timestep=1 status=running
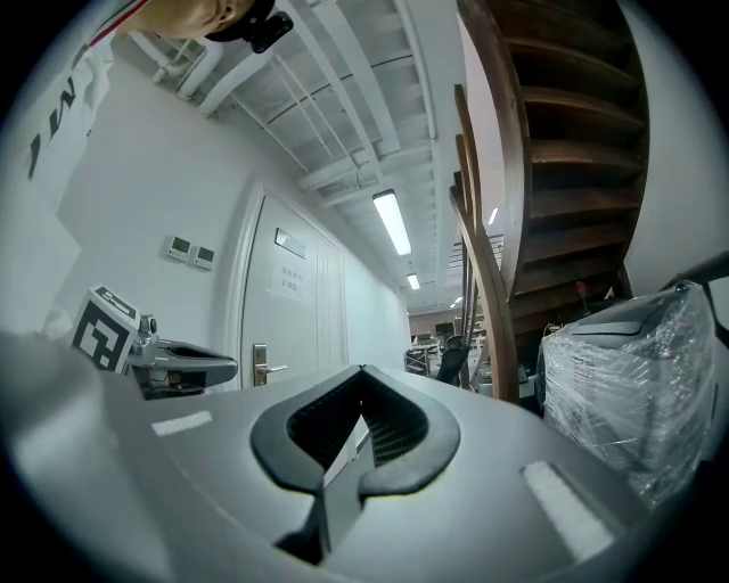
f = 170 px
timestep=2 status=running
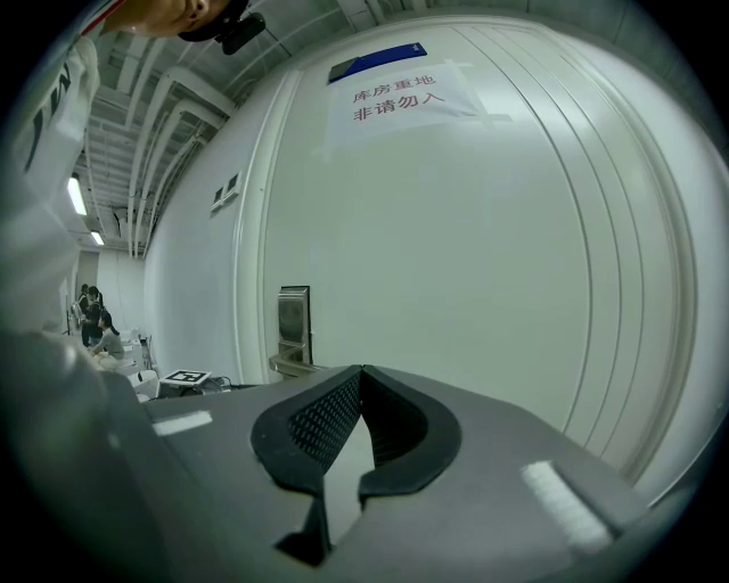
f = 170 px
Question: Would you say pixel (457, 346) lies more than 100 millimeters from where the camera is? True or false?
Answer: true

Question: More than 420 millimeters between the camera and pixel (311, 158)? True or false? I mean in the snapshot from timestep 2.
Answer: false

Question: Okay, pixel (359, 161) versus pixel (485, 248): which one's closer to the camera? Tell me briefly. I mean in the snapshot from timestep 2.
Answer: Pixel (485, 248), by the look of it.

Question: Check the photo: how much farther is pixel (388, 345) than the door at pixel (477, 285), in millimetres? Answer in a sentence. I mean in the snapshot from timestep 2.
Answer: It's 42 millimeters farther away.

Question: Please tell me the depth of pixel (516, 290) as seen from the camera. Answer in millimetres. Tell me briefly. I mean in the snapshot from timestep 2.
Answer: About 167 millimeters.

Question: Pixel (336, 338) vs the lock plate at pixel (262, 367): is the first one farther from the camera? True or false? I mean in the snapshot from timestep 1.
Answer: true

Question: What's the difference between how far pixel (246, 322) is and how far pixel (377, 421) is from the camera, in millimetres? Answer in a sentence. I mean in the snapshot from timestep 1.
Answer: Pixel (246, 322) is farther by 622 millimeters.

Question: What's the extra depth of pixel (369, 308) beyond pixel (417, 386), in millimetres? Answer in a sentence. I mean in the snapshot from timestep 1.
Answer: It's 2150 millimeters deeper.

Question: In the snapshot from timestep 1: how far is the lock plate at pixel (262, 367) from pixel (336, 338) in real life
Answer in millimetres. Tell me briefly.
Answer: 718 millimeters

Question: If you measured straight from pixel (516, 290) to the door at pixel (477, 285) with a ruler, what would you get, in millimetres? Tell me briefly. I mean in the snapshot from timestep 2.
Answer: About 50 millimeters apart.

